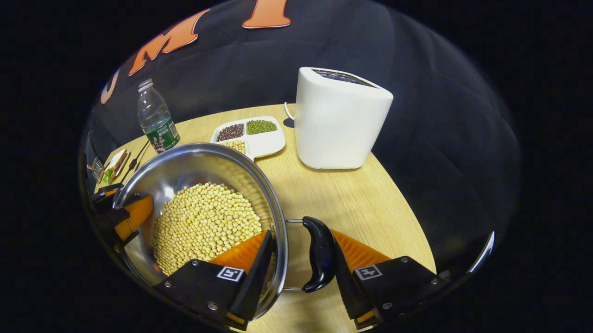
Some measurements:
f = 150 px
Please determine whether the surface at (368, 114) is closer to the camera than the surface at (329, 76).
Yes
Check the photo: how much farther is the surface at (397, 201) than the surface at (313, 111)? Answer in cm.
The difference in camera distance, the surface at (397, 201) minus the surface at (313, 111), is 4.1 cm.
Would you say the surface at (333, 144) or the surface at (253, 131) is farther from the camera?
Of the surface at (333, 144) and the surface at (253, 131), the more distant from the viewpoint is the surface at (253, 131).
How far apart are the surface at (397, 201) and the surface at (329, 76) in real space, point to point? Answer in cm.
The distance from the surface at (397, 201) to the surface at (329, 76) is 28.2 cm.
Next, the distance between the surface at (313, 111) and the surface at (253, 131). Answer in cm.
Measured in 3D, the distance from the surface at (313, 111) to the surface at (253, 131) is 20.2 cm.
